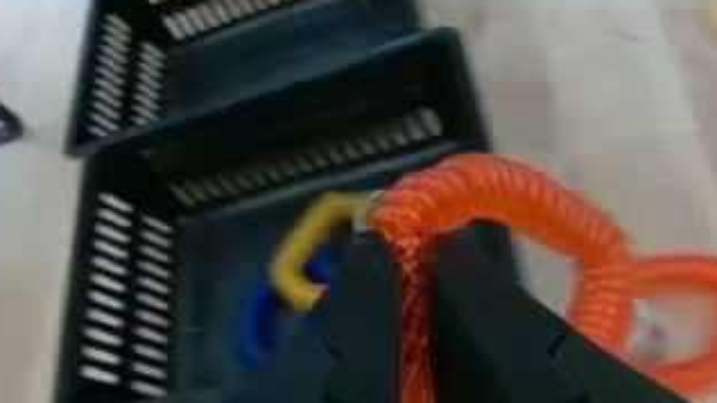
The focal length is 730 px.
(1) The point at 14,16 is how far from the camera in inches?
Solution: Maybe 18.2 inches.
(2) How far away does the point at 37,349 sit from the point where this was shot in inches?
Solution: The camera is 12.7 inches from the point at 37,349.
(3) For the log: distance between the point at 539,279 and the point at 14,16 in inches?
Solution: About 15.1 inches apart.
